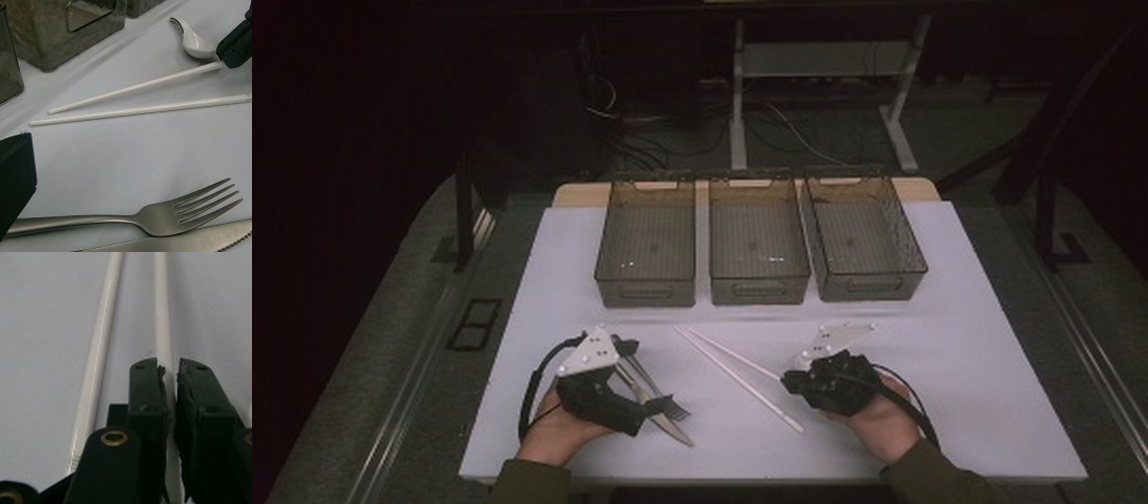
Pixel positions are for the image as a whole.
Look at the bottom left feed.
Check whether the spot at pixel (26,348) lies at a greater depth than the spot at pixel (123,439).
(A) No
(B) Yes
B
How far is the spot at pixel (173,422) from the spot at pixel (133,301)?
(A) 17 centimetres
(B) 8 centimetres
B
please estimate depth for the spot at pixel (148,497)
(A) 7 centimetres
(B) 5 centimetres
A
What's the distance to the spot at pixel (133,301) from the camera position?
(A) 34 centimetres
(B) 8 centimetres
(C) 16 centimetres
(D) 4 centimetres
C
